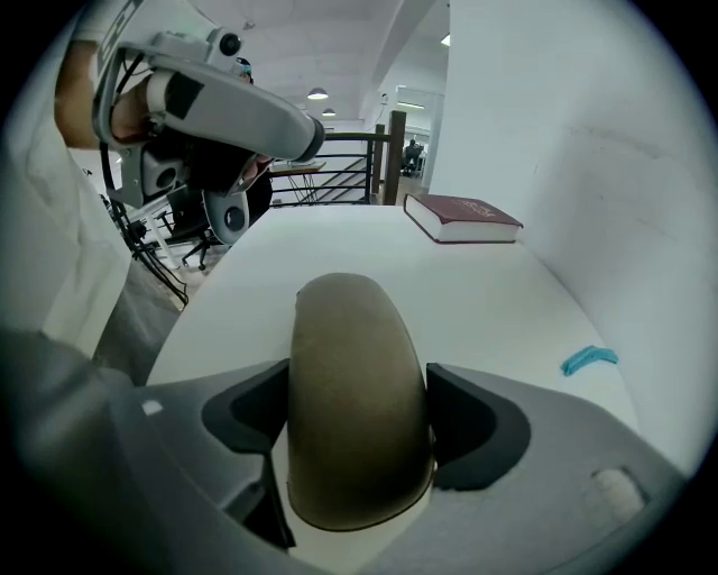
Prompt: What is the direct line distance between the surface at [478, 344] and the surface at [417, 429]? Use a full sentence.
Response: distance from the surface at [478, 344] to the surface at [417, 429] is roughly 11.4cm

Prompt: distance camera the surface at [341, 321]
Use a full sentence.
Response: In this image, the depth of the surface at [341, 321] is roughly 8.9cm.

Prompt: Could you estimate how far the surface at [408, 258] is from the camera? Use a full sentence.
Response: The surface at [408, 258] sits 23.2cm from the camera.

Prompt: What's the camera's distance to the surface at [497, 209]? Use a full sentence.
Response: The surface at [497, 209] is at a depth of 31.0cm.

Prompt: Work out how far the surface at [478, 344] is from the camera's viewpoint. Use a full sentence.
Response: The estimated depth of the surface at [478, 344] from the camera is 13.5cm.

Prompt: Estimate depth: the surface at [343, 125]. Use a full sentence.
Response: The surface at [343, 125] has a depth from the camera of 387.1cm.

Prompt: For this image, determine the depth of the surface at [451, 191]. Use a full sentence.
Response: Looking through the camera, the surface at [451, 191] is about 54.7cm away.

